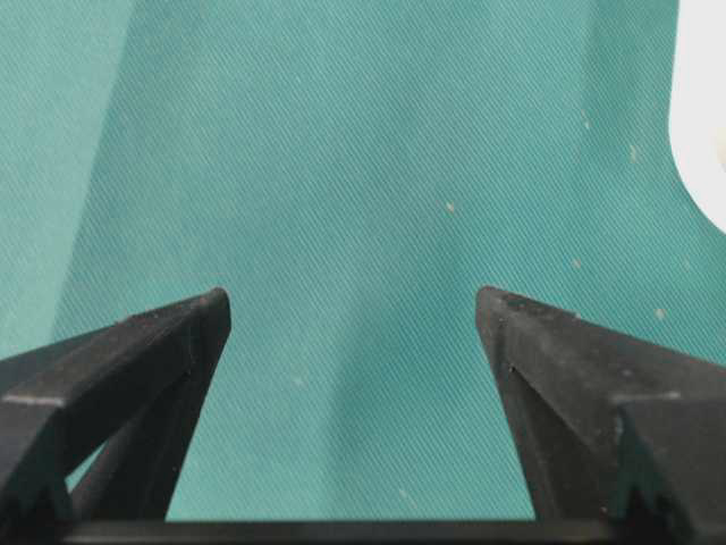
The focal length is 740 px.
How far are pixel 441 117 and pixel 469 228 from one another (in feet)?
0.121

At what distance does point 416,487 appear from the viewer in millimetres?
214

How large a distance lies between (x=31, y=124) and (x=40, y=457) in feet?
0.545

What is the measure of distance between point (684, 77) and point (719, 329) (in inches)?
3.22

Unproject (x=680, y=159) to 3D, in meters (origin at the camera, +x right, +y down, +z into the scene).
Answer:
(0.084, -0.032, 0.193)

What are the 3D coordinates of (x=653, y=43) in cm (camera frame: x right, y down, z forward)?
(9.9, -8.0, 24.6)

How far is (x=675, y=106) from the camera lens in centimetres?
19.6

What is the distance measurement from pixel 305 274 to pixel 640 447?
0.489ft

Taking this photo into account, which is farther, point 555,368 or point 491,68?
point 491,68

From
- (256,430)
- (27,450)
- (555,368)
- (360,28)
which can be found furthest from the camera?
(360,28)

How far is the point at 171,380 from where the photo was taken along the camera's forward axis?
12.4 cm

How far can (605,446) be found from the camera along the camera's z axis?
0.091 metres

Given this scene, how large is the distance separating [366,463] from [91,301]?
9.3 cm

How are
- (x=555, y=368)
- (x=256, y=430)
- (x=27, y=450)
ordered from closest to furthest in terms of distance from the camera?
(x=27, y=450) → (x=555, y=368) → (x=256, y=430)

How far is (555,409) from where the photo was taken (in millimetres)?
109

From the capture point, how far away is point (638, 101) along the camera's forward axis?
0.793ft

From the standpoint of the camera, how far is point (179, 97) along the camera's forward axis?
0.742ft

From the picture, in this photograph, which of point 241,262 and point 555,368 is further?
point 241,262

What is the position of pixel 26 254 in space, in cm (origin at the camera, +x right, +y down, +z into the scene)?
(-9.6, -0.8, 21.3)

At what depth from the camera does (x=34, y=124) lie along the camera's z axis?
0.722ft

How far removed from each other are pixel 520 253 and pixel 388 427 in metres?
0.067

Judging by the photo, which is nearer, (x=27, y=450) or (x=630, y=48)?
(x=27, y=450)

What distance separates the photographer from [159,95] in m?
0.226
